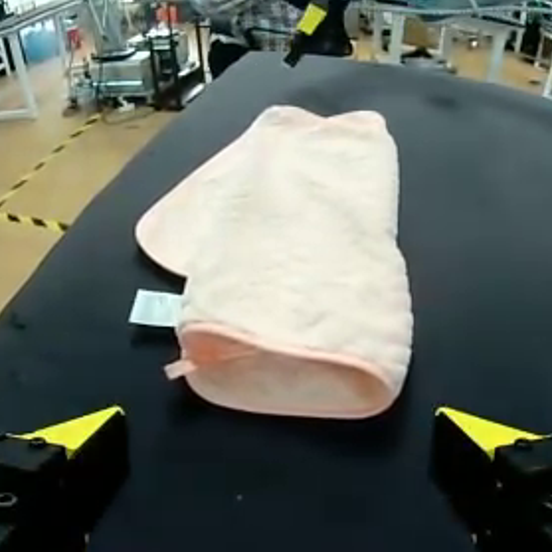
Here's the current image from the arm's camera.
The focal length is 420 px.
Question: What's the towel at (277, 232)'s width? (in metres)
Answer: 0.164m

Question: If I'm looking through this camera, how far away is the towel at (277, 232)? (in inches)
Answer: 13.4in

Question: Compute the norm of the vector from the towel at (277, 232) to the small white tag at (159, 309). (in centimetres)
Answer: 11.3cm

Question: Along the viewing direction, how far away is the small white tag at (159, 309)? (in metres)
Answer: 0.311m

